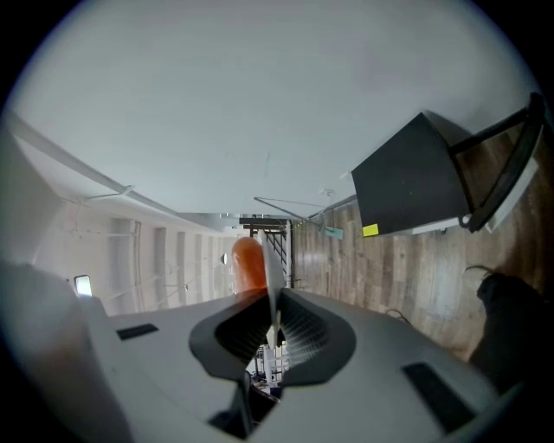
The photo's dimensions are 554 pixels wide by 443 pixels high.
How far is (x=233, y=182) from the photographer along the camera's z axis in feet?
2.854

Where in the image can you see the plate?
(270,252)

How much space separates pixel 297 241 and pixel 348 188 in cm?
194.5

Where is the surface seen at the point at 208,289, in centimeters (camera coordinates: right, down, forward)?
(-281.6, 273.1, 460.8)

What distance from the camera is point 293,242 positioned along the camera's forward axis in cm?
300.3

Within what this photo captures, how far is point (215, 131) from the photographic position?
415 mm

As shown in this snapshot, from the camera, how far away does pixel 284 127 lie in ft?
1.353

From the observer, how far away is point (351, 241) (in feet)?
3.935

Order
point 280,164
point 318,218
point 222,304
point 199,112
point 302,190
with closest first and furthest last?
1. point 222,304
2. point 199,112
3. point 280,164
4. point 302,190
5. point 318,218

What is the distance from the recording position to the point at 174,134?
385 mm

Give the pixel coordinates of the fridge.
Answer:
(411, 182)

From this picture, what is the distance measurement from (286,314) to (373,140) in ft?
2.119

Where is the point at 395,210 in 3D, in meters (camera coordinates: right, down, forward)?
(0.416, -0.041, 0.372)

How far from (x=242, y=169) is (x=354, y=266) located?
1.276m

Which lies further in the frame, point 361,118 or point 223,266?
point 223,266

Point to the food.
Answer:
[248, 262]

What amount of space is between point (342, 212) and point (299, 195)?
1.910 feet

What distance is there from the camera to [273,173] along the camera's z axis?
0.755 meters

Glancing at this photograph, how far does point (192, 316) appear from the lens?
0.173 ft

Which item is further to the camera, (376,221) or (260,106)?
(376,221)
